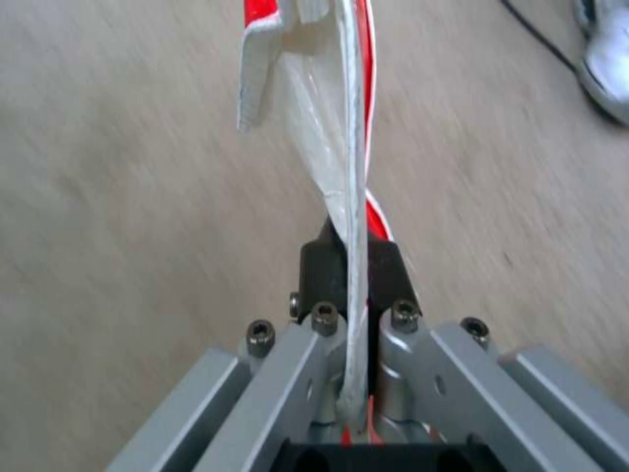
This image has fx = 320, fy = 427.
Give me the range from the camera to the spot at (x=166, y=67). Use inches. Format: JSON Answer: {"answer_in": 12.3}
Estimate the distance that separates the spot at (x=521, y=314) and the spot at (x=97, y=214). Use inches. Format: JSON Answer: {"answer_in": 15.5}
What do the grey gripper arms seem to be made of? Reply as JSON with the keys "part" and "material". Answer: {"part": "grey gripper arms", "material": "metal"}
how far is it the spot at (x=489, y=60) to the red-white snack bag at (x=321, y=112)
Use inches. Format: JSON Answer: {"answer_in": 17.7}
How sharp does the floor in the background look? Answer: The floor looks soft and blurry, with little fine detail.
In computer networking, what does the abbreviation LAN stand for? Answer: Local area network
How do the red-white snack bag at (x=321, y=112) and the spot at (x=489, y=60) compare, which is closer to the camera? Format: JSON Answer: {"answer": "red-white snack bag at (x=321, y=112)"}
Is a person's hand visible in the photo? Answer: No, none is visible.
